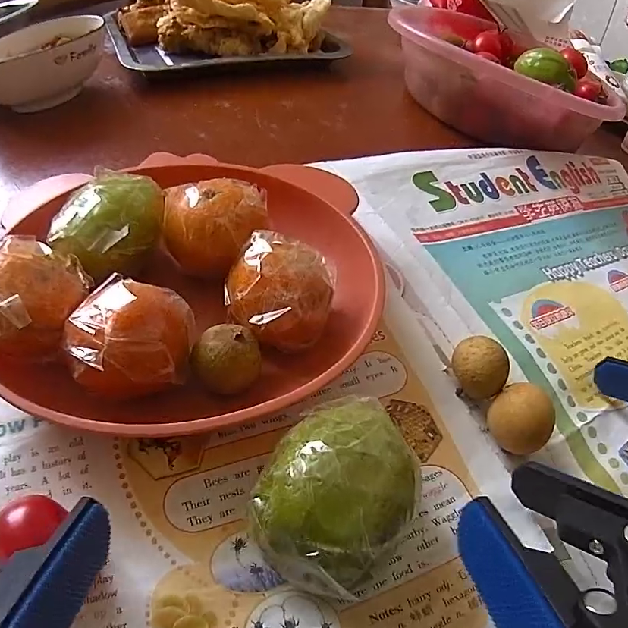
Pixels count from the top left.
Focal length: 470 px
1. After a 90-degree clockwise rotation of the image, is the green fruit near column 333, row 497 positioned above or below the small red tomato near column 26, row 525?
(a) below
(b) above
a
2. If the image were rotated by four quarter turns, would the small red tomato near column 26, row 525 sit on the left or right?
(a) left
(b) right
a
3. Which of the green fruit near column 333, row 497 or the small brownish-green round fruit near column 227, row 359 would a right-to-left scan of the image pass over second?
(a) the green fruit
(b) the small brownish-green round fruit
b
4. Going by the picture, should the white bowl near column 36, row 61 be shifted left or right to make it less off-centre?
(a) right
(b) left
a
